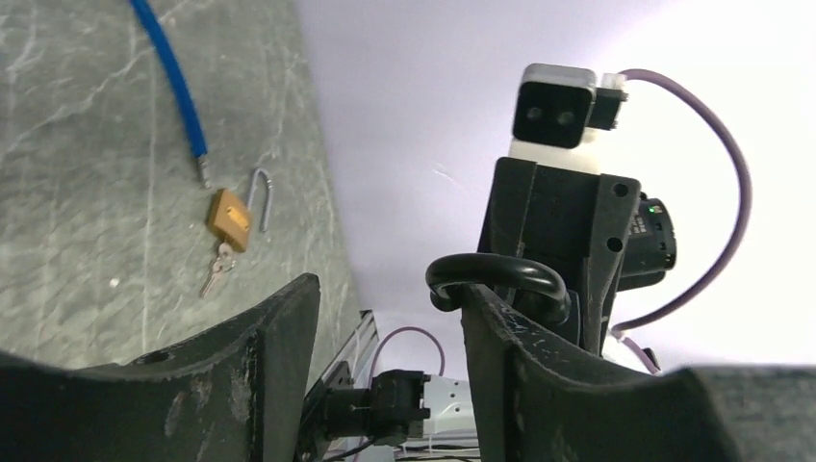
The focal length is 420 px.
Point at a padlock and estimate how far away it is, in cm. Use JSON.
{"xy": [230, 217], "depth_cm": 42.7}
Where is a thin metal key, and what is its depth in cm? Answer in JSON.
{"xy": [216, 269], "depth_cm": 41.4}
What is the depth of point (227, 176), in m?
0.46
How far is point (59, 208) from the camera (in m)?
0.27
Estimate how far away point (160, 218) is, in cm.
35.5
